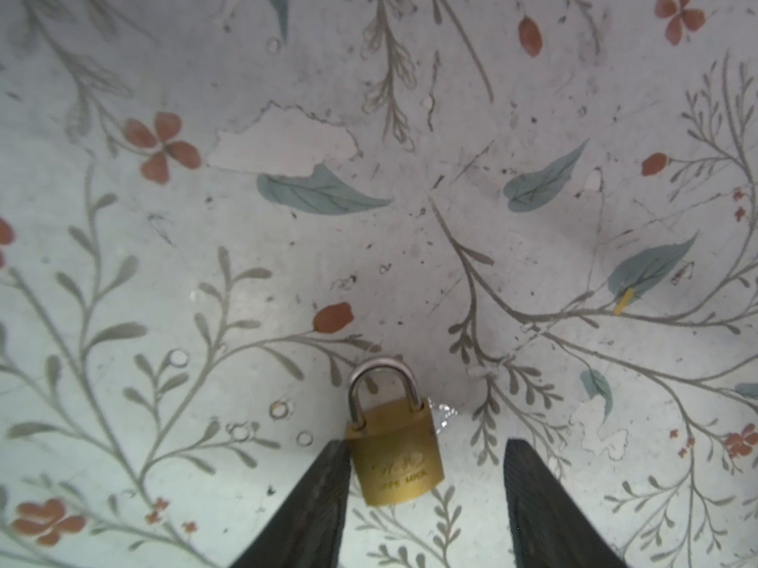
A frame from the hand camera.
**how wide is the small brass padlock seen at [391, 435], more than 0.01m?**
yes

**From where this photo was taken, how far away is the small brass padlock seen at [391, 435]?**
8.9cm

